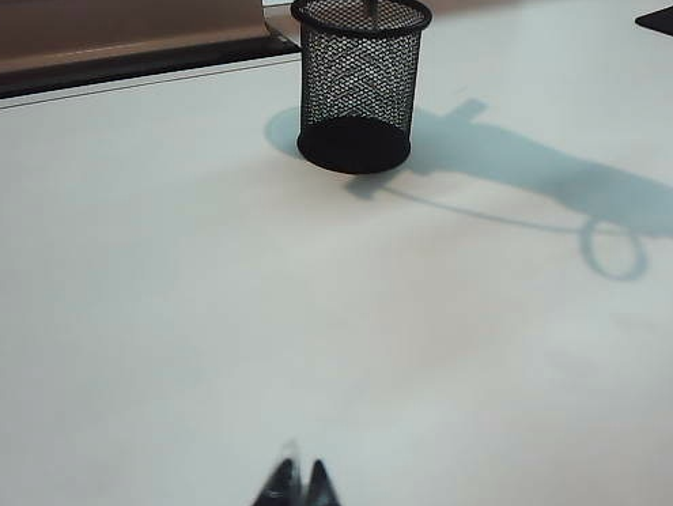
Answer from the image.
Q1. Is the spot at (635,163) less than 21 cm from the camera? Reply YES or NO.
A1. NO

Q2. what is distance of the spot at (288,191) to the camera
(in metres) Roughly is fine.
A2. Depth: 0.40 m.

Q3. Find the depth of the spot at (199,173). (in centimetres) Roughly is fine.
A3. 42 cm.

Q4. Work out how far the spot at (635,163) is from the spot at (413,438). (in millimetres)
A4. It's about 299 mm.

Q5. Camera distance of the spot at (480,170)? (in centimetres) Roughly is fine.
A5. 43 cm, roughly.

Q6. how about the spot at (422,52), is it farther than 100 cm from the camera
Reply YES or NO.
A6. NO

